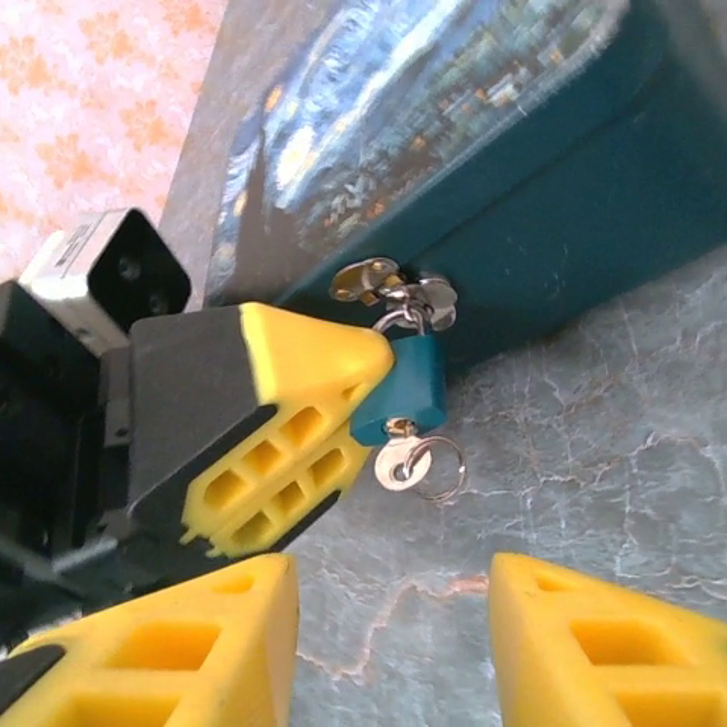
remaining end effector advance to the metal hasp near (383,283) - 8.0 cm
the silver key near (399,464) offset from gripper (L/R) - 0.2 cm right
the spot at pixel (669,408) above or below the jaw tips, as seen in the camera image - above
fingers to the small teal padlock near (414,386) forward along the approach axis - 5.9 cm
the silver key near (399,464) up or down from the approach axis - down
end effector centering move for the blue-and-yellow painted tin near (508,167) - 2.5 cm right and 5.4 cm up
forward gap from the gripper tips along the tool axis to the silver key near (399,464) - 12.5 cm
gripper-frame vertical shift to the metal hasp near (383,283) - 2.2 cm up
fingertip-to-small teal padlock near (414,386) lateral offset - 0.5 cm right
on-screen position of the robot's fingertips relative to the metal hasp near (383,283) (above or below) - below
